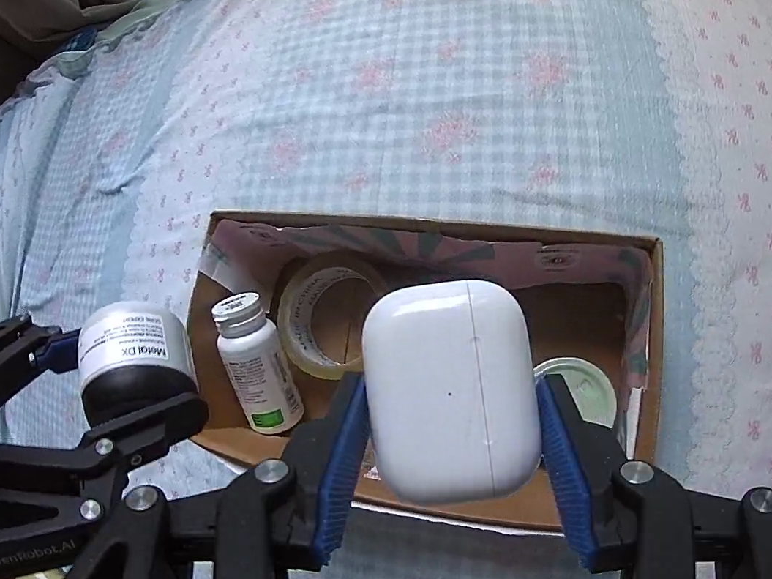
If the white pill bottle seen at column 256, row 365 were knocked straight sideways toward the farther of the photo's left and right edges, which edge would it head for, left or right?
right
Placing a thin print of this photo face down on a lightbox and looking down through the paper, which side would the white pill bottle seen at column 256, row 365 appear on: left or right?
right
